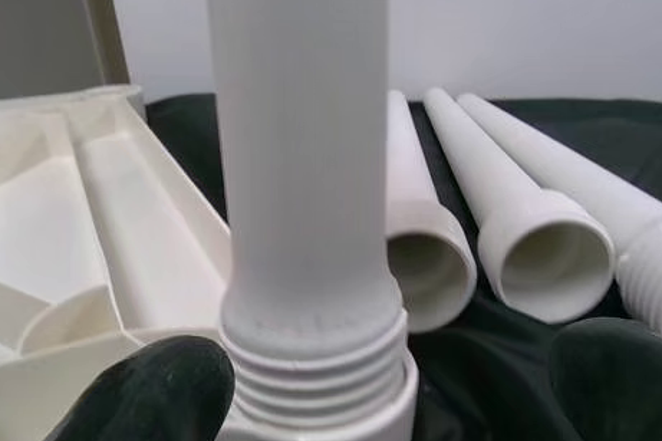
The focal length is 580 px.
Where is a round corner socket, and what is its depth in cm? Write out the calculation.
Location: (563, 276)
Edges: (498, 210), (593, 305)
Size in the image = √((593 - 498)² + (305 - 210)²) = 134 px
Real size ≈ 5.9 cm
Distance = focal length × real size / size in the image = 580 × 5.9 / 134 = 25.5 cm
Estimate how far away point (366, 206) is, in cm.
13.5
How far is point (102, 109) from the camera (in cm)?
48.2
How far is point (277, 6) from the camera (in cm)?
11.1
